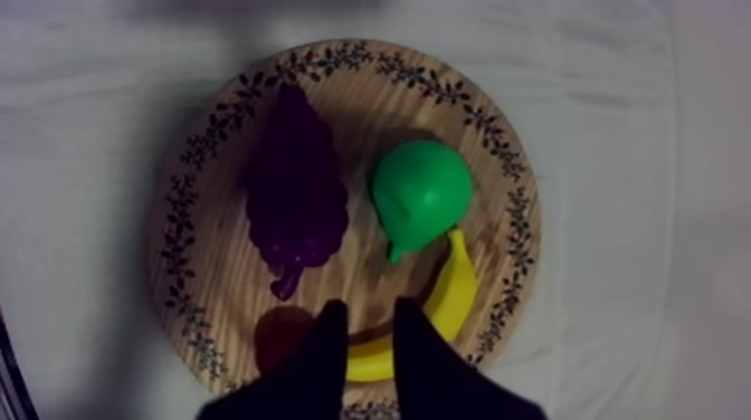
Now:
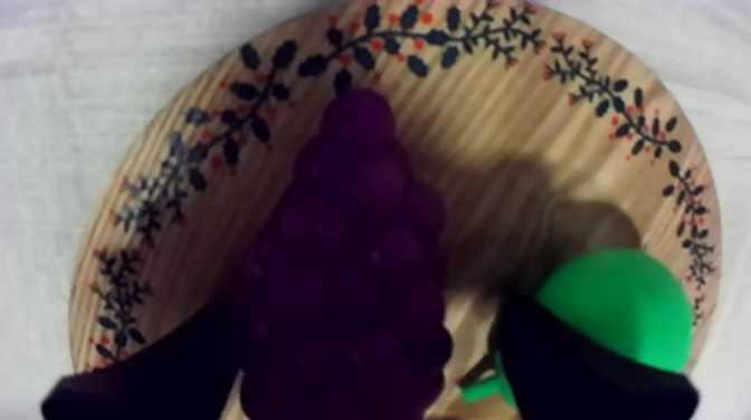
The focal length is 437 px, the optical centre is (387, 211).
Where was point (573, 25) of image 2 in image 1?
[388, 46]
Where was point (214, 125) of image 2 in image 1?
[229, 110]
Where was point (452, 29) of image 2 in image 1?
[328, 58]
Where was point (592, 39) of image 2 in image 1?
[399, 51]
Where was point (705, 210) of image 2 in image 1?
[502, 131]
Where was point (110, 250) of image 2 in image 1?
[178, 175]
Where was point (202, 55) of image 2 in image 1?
[221, 81]
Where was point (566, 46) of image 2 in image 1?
[385, 56]
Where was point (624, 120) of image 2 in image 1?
[426, 87]
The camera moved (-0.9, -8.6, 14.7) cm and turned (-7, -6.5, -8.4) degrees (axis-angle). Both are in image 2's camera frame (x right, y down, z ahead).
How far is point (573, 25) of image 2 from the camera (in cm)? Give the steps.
Match in image 1: (388, 46)
Lens distortion: too large to triangulate
Depth ≈ 12.5 cm
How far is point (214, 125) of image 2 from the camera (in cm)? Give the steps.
Match in image 1: (229, 110)
Lens distortion: too large to triangulate
Depth ≈ 11.7 cm
